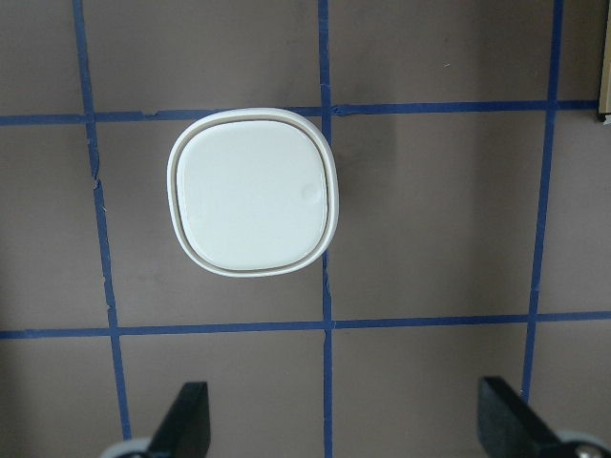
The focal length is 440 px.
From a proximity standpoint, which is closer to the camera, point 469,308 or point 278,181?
point 278,181

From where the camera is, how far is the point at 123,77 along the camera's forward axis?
44.8 cm

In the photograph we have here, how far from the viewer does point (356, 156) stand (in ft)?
1.545

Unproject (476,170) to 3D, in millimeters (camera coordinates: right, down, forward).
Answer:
(179, -60, 477)

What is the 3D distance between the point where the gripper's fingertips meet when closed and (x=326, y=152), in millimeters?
210

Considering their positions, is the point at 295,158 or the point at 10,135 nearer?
the point at 295,158

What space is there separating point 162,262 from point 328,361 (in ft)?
0.728

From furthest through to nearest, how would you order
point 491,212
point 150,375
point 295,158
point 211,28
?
point 150,375 > point 491,212 > point 211,28 > point 295,158

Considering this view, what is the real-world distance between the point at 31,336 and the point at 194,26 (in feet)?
1.282

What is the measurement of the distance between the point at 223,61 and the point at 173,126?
8.5cm

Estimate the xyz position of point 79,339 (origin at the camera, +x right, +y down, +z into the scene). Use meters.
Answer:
(-0.266, 0.130, 0.506)

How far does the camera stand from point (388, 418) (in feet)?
1.763

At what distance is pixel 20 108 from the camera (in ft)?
1.469

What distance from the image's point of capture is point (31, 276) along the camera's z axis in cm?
48.8

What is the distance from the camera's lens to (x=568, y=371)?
1.742 feet

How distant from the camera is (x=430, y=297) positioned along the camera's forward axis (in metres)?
0.506

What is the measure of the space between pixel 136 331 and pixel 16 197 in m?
0.193

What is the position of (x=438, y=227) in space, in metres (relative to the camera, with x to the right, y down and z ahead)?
(0.141, 0.002, 0.489)

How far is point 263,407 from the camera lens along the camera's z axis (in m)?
0.530

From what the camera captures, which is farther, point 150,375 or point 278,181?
point 150,375

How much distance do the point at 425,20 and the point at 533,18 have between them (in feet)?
0.363

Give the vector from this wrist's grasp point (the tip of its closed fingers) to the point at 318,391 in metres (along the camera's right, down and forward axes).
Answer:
(-0.002, 0.138, 0.368)

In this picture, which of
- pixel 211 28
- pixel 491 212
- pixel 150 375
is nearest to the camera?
pixel 211 28

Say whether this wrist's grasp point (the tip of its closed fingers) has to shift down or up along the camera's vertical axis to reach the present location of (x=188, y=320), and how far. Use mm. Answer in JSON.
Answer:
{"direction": "down", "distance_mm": 48}

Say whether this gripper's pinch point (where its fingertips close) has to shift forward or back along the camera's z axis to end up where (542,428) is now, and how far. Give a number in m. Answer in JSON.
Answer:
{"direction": "back", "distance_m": 0.047}

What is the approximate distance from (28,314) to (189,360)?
7.41 inches

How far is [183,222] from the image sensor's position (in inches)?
13.44
